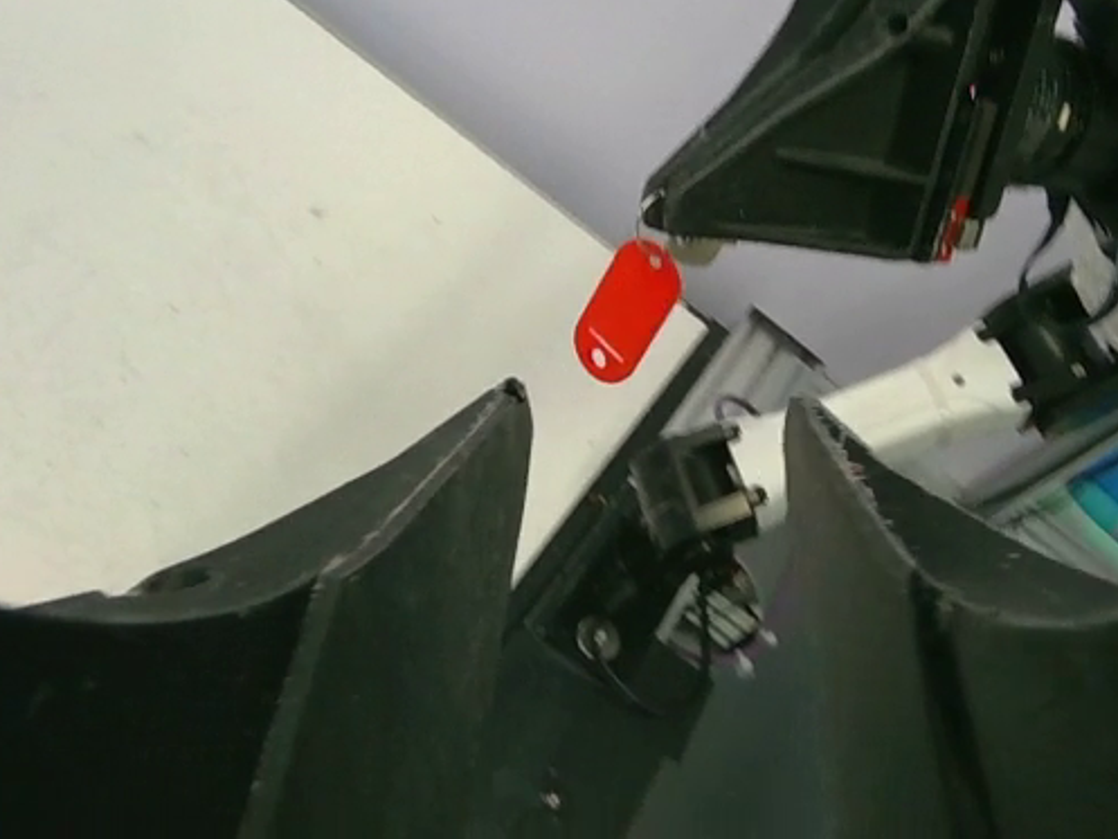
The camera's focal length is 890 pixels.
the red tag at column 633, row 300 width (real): 0.8 inches.
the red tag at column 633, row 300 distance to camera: 9.4 inches.
